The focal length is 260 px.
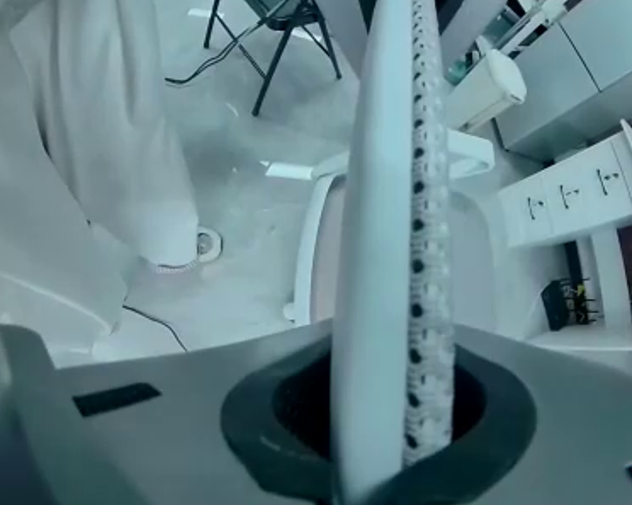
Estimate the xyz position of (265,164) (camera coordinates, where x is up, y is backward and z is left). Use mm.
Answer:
(306, -893, 188)

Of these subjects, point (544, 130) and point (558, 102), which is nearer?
point (558, 102)

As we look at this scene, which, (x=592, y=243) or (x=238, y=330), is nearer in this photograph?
(x=238, y=330)

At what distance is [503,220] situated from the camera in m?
1.118

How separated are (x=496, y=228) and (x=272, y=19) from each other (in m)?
1.337

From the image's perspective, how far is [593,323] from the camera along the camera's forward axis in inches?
36.66

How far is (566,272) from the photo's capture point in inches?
46.29

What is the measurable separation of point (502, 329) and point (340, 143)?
113.9cm

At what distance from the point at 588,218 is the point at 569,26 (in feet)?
3.340

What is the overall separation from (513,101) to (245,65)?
48.88 inches

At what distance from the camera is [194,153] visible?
84.5cm

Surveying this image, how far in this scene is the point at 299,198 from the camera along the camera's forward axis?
0.904 m

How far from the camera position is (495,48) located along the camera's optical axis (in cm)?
95.6

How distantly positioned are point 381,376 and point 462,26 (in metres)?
0.132

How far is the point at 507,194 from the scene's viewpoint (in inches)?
42.43

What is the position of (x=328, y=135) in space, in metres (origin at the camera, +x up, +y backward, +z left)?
(0.462, -0.952, -0.036)

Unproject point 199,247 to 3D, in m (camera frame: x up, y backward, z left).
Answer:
(0.006, -0.794, 0.354)

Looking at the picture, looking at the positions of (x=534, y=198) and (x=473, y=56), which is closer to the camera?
(x=534, y=198)

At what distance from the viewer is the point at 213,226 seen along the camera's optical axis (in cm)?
83.9

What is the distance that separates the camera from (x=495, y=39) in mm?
1037

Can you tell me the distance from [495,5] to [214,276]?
87.8cm
